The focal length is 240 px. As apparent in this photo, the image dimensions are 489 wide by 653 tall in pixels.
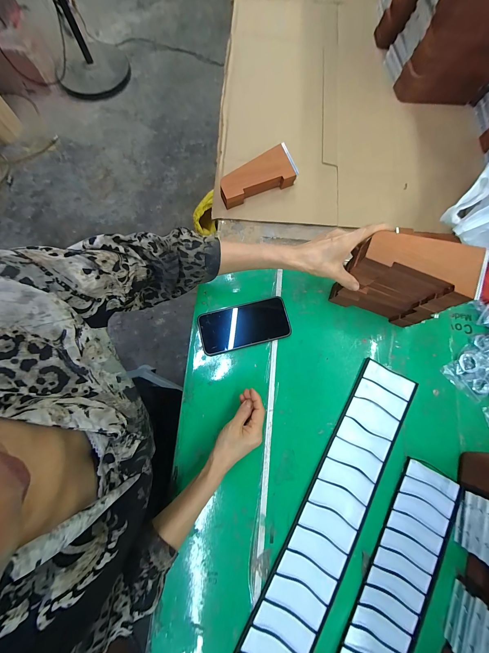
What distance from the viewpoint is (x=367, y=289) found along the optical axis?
38.9 centimetres

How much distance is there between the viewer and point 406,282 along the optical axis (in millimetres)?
348

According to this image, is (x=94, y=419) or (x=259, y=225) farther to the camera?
(x=259, y=225)

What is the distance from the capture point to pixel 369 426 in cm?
41.3

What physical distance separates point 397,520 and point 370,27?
41.99 inches

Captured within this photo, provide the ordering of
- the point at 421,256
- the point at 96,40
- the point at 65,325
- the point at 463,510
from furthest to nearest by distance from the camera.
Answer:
the point at 96,40, the point at 463,510, the point at 421,256, the point at 65,325

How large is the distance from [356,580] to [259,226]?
62.1cm

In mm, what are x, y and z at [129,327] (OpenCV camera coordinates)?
(-535, 7, 1122)

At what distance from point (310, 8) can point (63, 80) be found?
155.7 centimetres

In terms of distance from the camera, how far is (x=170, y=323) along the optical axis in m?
1.136

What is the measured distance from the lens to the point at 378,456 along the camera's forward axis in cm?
40.5

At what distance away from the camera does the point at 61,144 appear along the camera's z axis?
51.86 inches

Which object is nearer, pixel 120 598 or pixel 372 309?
pixel 120 598

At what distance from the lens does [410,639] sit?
35.1 centimetres

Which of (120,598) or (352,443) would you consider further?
(352,443)

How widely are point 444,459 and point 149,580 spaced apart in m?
0.473

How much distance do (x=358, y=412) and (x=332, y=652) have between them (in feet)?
1.106

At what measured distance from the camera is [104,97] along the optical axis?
1.430m

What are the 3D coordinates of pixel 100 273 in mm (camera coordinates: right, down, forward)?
(-151, -56, 252)

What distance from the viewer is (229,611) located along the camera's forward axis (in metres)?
0.363

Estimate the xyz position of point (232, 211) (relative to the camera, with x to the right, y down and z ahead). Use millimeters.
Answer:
(-25, -236, 497)

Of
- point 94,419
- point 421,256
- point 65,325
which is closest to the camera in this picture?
point 65,325

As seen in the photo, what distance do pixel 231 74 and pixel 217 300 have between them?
1.857 ft
